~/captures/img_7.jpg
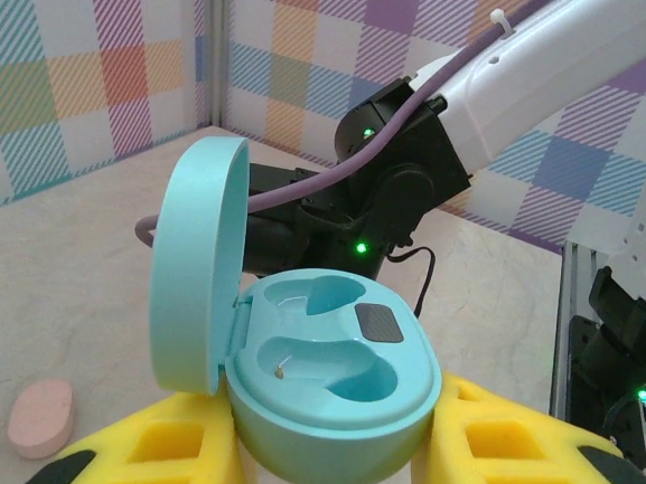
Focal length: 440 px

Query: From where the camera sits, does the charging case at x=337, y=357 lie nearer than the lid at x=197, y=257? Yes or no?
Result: No
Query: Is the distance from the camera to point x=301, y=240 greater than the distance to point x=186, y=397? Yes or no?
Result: Yes
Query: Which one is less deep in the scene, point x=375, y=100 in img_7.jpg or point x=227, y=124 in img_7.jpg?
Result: Point x=375, y=100 in img_7.jpg
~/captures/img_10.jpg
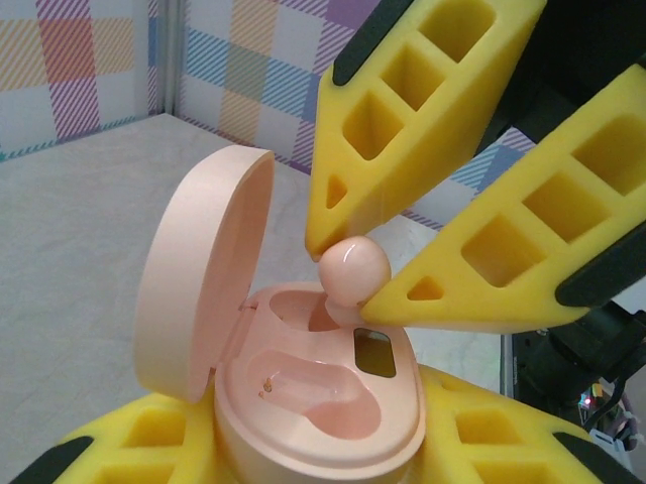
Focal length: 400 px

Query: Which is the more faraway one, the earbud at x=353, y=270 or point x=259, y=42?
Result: Point x=259, y=42
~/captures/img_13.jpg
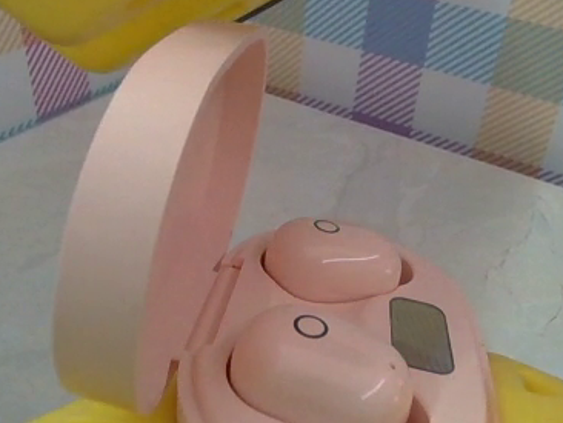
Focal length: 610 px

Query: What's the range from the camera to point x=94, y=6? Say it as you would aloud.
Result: Three inches
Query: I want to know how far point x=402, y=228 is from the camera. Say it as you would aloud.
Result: Twenty-three inches
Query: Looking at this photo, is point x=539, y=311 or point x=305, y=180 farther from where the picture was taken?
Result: Point x=305, y=180
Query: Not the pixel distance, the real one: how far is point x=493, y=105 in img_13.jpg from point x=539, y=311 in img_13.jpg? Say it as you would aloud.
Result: Thirteen inches
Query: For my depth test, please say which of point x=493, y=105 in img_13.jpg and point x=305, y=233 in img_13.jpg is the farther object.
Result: Point x=493, y=105 in img_13.jpg
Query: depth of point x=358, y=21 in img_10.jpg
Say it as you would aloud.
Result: Twenty-five inches
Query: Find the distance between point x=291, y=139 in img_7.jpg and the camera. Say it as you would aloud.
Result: Thirty-six inches
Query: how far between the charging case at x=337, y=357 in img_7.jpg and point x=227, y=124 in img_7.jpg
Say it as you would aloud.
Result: Thirty-eight inches
